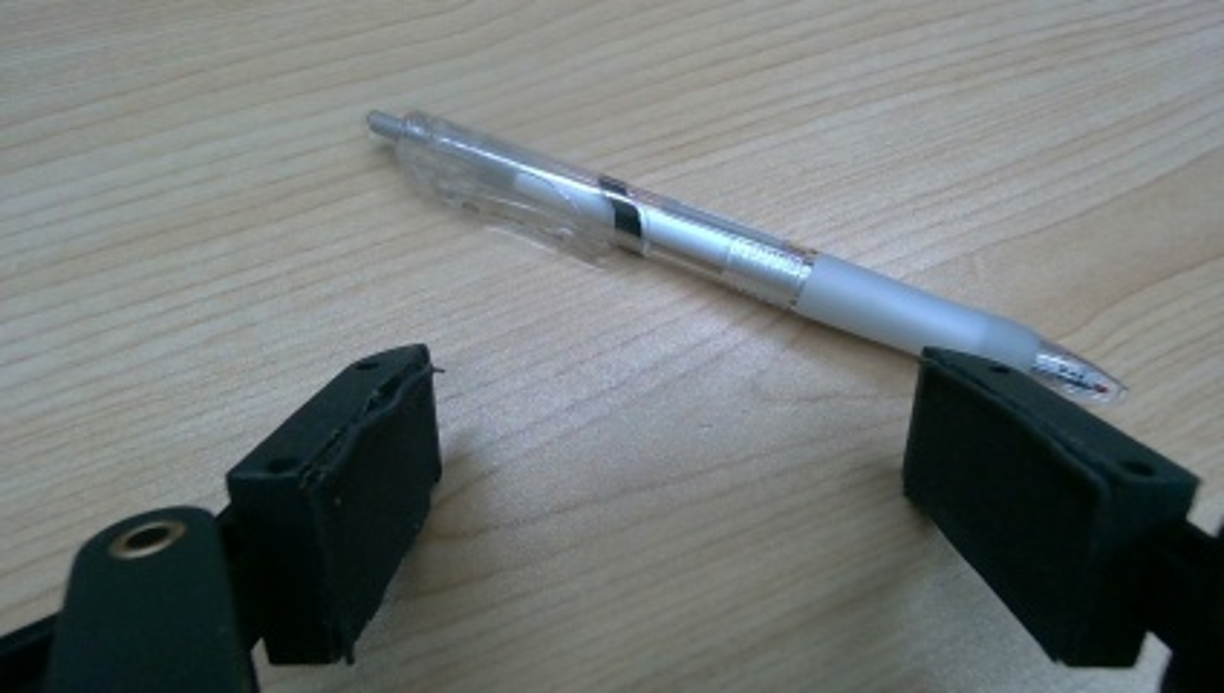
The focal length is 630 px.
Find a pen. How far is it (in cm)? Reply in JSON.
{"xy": [564, 203], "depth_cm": 12.7}
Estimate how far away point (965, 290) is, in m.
0.123
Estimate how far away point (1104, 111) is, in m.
0.146
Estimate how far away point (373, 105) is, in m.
0.146
